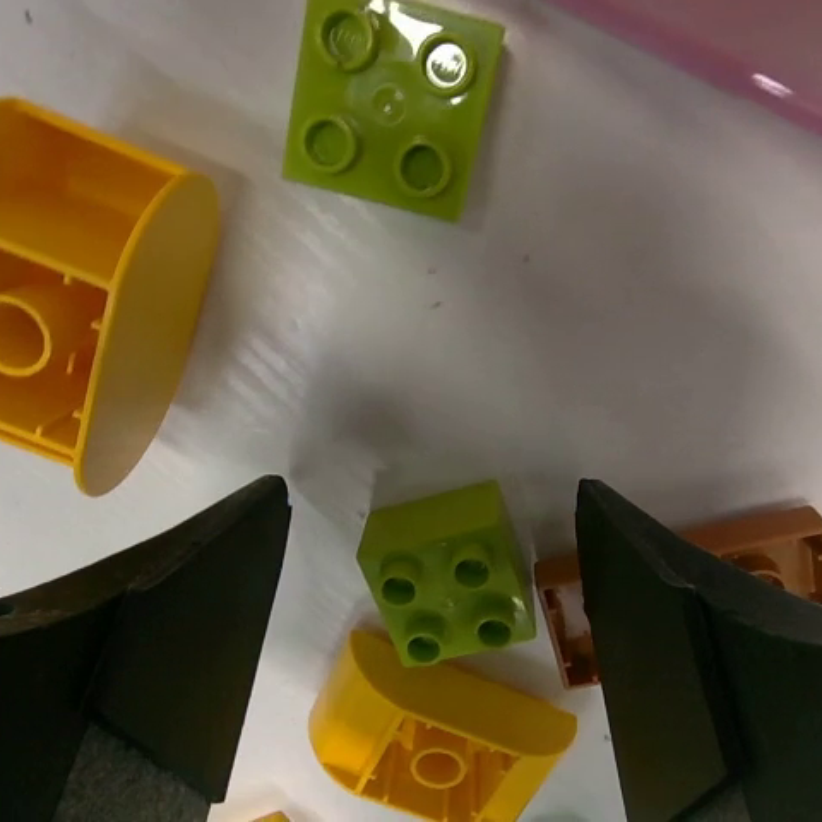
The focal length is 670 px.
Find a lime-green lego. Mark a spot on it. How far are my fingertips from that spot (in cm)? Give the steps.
Where the fingertips would meet: pixel (428, 492), depth ≈ 14.9 cm
Lime-green lego: pixel (396, 77), depth ≈ 10.7 cm
Ahead = object depth - fingertip depth = 10.7 - 14.9 = -4.2 cm
Right of the fingertips ≈ -0.4 cm
Down from the fingertips ≈ -7.2 cm
Distance = sqrt(ahead^2 + right^2 + down^2) = sqrt((-4.2)^2 + (-0.4)^2 + (-7.2)^2) = 8.3 cm
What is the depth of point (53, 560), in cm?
16.7
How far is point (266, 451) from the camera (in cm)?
15.3
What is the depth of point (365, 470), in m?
0.15
